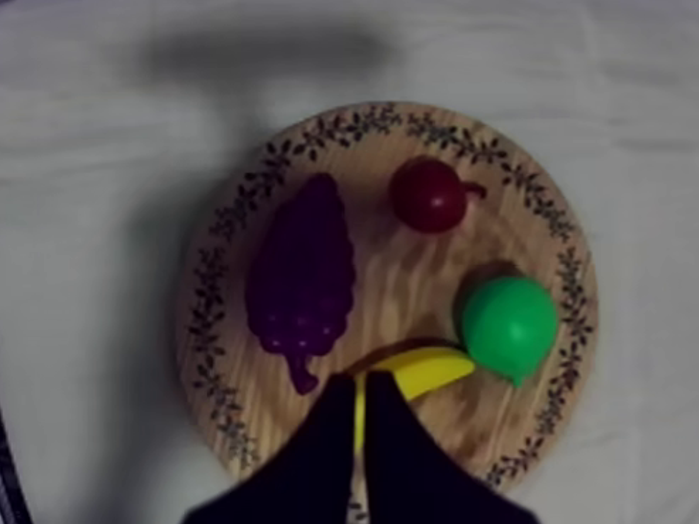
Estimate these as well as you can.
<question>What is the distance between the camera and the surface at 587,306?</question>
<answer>15.3 inches</answer>
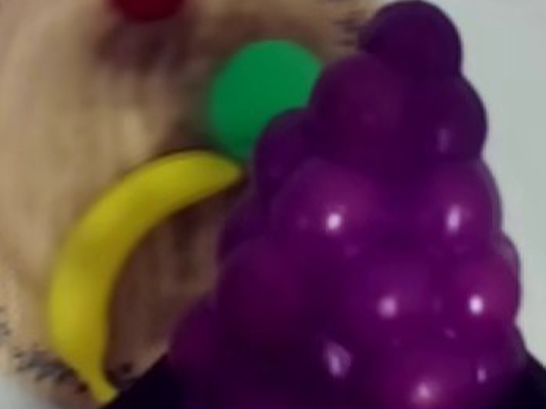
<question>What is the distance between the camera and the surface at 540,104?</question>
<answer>14.6 inches</answer>
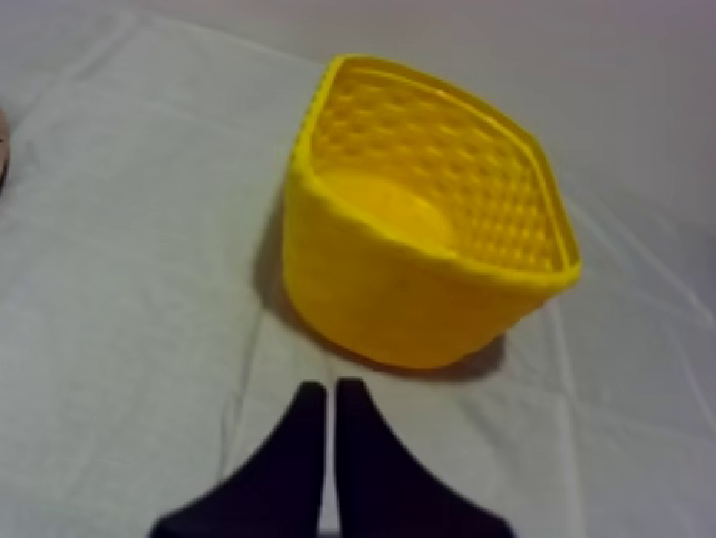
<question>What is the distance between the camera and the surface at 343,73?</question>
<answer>15.3 inches</answer>
